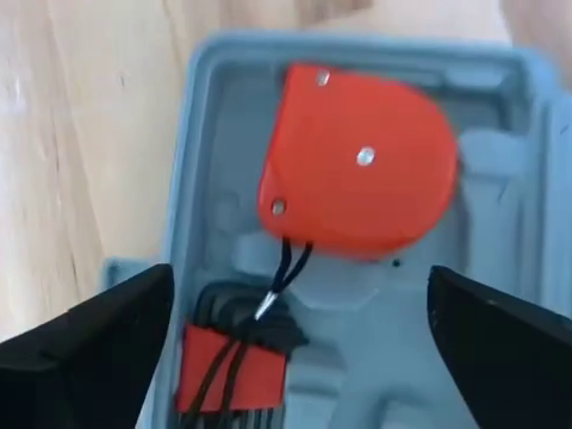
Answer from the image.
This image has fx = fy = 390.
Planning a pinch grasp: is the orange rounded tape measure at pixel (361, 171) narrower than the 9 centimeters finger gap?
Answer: yes
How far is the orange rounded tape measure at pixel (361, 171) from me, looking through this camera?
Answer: 11.2 centimeters
